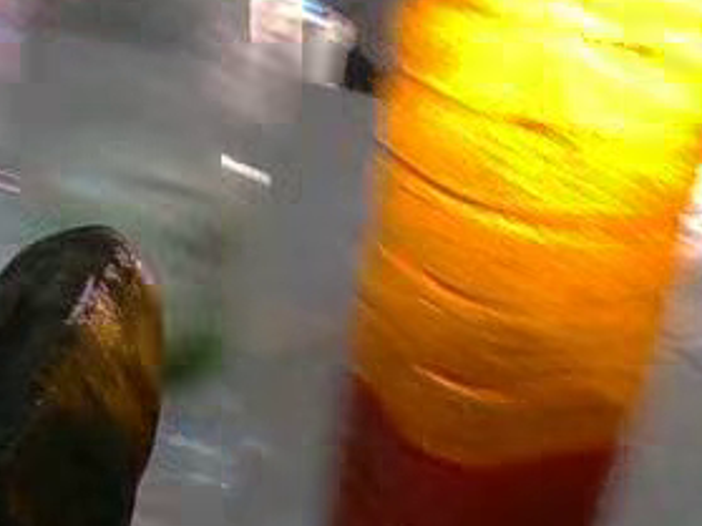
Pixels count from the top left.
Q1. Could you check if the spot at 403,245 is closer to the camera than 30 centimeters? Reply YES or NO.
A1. YES.

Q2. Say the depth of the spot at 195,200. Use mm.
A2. About 192 millimeters from the camera.

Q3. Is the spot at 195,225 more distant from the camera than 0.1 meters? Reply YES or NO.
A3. YES.

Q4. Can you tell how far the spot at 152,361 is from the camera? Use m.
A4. Estimated at 0.093 meters.

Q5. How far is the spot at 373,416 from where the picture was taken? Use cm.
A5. Roughly 18.8 centimeters from the viewpoint.

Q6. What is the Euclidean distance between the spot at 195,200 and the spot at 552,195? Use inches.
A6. They're about 2.7 inches apart.

